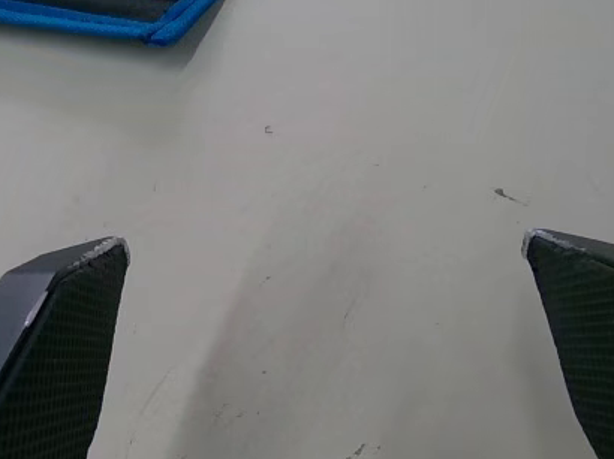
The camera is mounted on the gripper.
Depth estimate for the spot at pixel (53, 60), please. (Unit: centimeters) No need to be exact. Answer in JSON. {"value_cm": 19}
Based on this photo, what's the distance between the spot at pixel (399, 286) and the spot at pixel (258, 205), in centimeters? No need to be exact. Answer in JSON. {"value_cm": 4}
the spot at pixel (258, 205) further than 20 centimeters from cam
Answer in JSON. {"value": false}
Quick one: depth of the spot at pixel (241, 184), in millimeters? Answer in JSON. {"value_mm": 158}
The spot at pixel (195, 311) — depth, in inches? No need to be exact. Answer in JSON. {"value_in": 5}
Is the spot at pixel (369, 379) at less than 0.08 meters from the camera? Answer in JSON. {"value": false}
